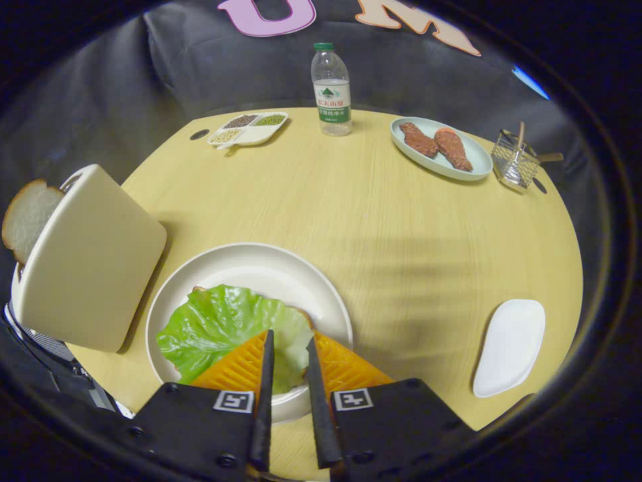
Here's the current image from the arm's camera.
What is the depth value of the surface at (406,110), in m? 0.512
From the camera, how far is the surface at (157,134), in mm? 525
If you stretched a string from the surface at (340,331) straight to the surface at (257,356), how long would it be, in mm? 87
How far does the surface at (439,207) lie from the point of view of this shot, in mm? 281
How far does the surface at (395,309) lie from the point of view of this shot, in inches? 8.0
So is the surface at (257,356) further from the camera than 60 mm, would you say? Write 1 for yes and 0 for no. 1
